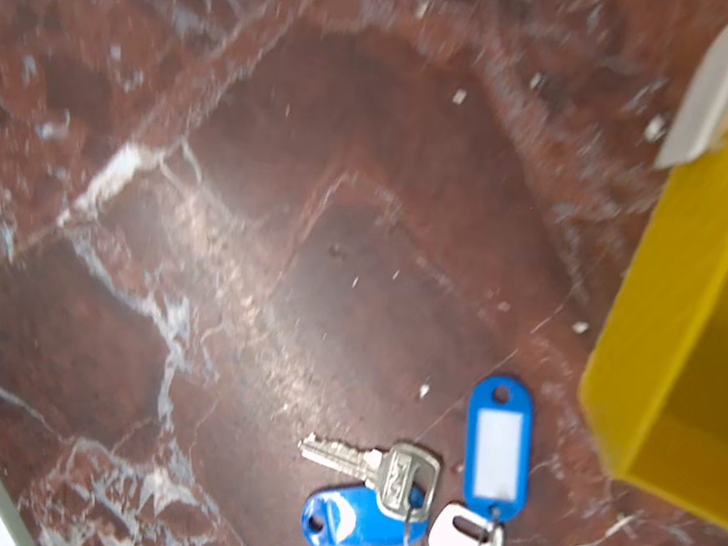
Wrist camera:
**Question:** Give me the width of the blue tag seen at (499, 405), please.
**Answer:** roughly 0.022 meters

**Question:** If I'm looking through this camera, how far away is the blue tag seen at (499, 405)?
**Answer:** It's 0.199 meters away.

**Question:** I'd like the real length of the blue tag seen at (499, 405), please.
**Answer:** Somewhere around 0.049 meters.

